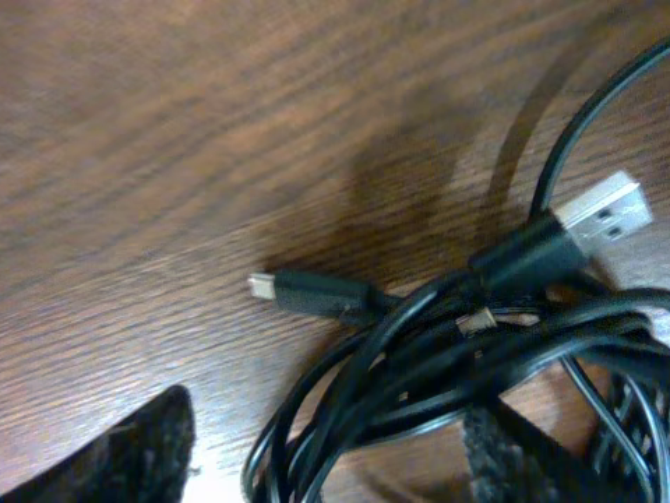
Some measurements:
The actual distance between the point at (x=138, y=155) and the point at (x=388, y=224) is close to 6 centimetres.
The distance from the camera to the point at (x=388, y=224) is 11 centimetres.
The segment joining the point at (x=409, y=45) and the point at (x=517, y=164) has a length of 4 centimetres.
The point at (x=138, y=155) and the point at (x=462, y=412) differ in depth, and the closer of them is the point at (x=462, y=412).
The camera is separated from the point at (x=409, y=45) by 10 centimetres.
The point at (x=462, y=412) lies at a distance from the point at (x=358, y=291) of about 3 centimetres.
